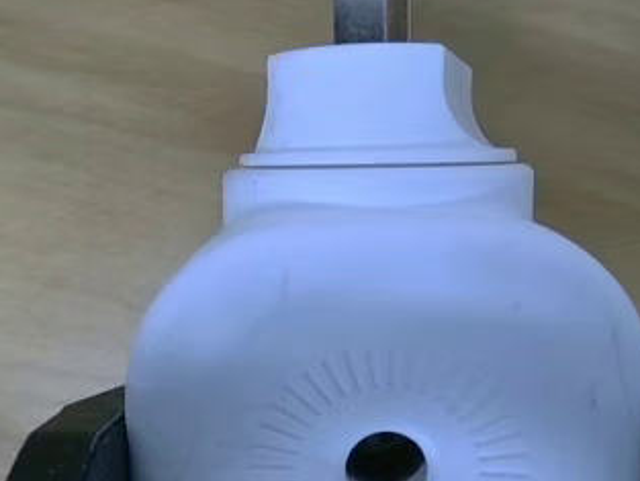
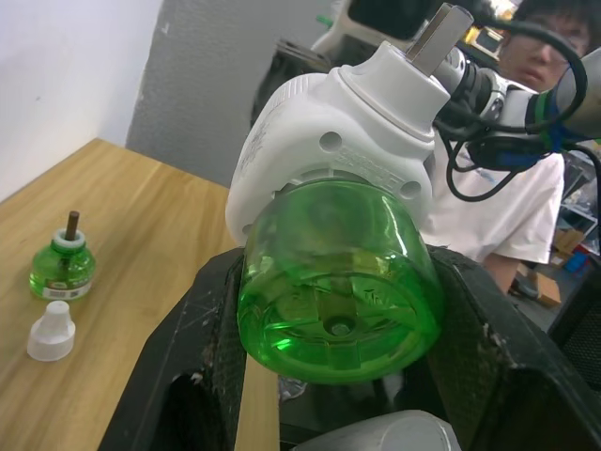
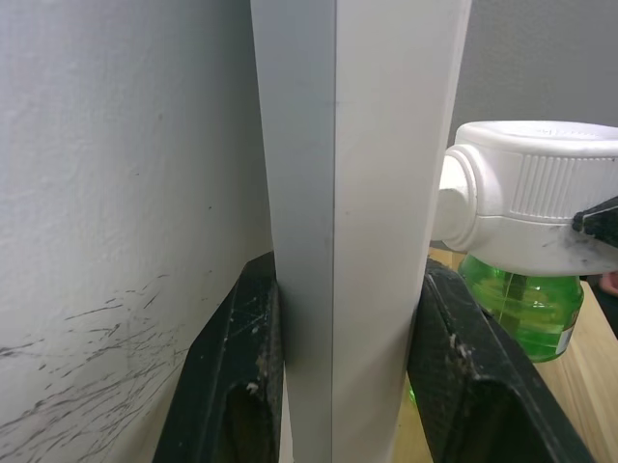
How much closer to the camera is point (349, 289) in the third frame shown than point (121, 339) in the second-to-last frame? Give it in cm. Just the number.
21.2
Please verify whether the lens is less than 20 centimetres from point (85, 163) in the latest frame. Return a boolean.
true
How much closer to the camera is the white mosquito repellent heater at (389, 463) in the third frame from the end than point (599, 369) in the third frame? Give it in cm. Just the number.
28.5
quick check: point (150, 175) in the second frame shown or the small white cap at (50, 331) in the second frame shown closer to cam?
small white cap at (50, 331) in the second frame shown
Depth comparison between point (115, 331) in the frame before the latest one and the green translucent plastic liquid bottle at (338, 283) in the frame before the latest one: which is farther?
point (115, 331) in the frame before the latest one
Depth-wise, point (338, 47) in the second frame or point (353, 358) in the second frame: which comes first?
point (353, 358) in the second frame
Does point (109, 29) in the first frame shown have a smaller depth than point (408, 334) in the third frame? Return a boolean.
false
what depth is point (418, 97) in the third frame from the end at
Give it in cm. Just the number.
8.8
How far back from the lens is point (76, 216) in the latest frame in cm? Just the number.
7.6
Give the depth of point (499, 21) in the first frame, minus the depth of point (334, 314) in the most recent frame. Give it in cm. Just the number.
4.2
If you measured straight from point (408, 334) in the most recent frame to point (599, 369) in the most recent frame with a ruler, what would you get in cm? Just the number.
41.6
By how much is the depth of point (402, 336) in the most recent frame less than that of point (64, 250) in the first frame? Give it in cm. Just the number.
4.5
